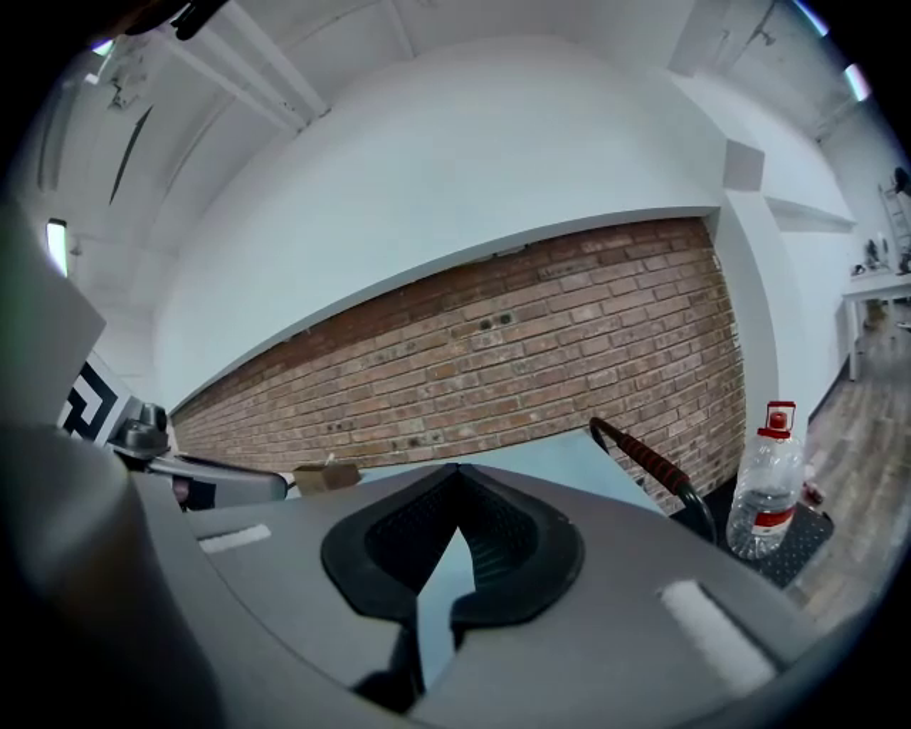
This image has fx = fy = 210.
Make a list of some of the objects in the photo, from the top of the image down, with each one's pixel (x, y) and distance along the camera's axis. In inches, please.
- white desk: [571, 459]; 20.4 in
- brown cardboard box: [308, 480]; 23.7 in

